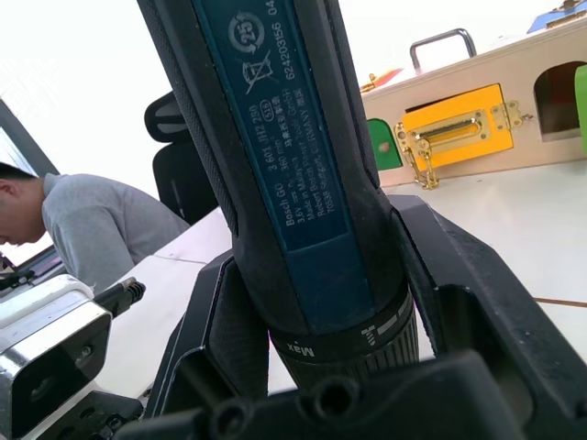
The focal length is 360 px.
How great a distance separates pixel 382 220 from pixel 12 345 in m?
0.12

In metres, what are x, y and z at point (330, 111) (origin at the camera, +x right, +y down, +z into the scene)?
(0.006, -0.018, 0.061)

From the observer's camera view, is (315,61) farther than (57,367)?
No

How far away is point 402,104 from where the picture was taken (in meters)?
0.40

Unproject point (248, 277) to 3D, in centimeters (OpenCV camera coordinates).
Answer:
(-0.9, 1.2, 7.3)

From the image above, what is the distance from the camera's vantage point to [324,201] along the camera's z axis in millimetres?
66

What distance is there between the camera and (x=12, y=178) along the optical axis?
2.915ft

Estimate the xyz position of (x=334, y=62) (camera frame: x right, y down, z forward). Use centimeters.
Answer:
(0.7, -2.6, 6.0)

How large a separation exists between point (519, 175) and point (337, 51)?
397 millimetres

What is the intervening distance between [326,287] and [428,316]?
0.02 meters

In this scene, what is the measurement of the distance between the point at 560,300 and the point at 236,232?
0.812 ft

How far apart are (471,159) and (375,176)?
0.37 meters

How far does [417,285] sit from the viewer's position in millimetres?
62

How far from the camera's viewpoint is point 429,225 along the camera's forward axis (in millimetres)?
68

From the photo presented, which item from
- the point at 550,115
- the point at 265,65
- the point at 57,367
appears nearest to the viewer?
the point at 265,65

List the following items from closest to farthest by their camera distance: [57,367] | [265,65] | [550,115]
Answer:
[265,65] → [57,367] → [550,115]

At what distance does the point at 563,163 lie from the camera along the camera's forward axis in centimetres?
38.6

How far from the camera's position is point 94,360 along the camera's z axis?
0.14 m

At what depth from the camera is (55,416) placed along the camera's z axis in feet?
0.43

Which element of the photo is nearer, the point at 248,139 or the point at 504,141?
the point at 248,139

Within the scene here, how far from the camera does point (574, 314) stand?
21.7cm

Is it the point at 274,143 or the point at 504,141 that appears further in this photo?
the point at 504,141
